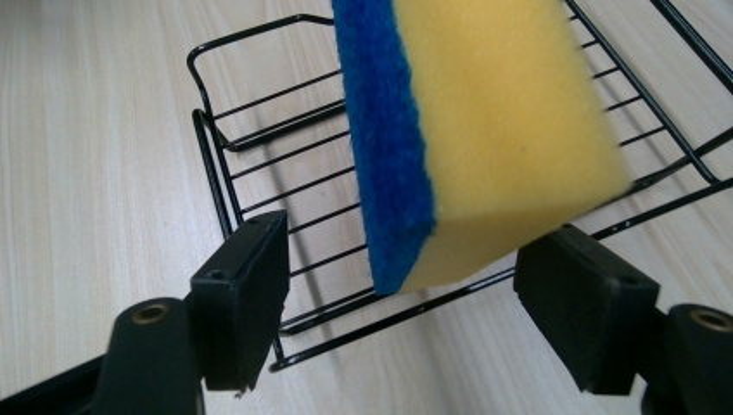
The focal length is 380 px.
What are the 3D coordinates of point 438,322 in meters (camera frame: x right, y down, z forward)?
(0.034, 0.055, 0.178)

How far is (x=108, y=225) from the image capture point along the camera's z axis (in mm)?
209

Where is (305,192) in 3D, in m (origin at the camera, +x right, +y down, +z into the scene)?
(-0.033, -0.008, 0.205)

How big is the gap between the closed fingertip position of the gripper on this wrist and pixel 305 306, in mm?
92

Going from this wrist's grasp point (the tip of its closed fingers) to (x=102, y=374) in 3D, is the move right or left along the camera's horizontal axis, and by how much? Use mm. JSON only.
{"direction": "left", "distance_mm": 46}

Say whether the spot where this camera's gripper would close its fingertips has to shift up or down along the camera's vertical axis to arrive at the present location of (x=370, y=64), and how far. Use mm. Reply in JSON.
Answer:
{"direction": "up", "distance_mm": 28}

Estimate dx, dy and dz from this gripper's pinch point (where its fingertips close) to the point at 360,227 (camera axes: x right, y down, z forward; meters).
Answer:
(-0.012, 0.004, 0.084)

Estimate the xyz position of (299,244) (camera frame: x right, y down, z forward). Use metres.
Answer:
(-0.034, 0.020, 0.196)

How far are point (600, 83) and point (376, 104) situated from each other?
21.4 cm

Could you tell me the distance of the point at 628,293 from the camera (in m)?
0.07

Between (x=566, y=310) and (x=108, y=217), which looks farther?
(x=108, y=217)

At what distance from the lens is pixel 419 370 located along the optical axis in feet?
0.56

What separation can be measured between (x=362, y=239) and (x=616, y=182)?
0.15m

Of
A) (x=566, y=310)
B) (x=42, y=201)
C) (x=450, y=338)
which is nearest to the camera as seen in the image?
(x=566, y=310)

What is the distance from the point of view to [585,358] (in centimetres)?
7.3

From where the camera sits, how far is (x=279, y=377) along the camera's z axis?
0.573ft

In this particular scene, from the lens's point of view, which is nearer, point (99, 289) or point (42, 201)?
point (99, 289)

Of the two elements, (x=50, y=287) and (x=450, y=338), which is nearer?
(x=450, y=338)

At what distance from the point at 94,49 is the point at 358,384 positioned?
27.6 cm

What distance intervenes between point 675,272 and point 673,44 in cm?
13.9

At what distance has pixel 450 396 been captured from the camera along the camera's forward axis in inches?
6.60

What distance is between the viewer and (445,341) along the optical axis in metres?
0.17

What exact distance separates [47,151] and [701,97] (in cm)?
38.3

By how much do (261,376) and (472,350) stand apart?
99mm

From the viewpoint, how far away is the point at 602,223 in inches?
7.39

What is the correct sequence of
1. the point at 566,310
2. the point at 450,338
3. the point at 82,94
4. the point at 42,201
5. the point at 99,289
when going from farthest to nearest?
the point at 82,94 > the point at 42,201 > the point at 99,289 > the point at 450,338 > the point at 566,310

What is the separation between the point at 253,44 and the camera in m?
0.24
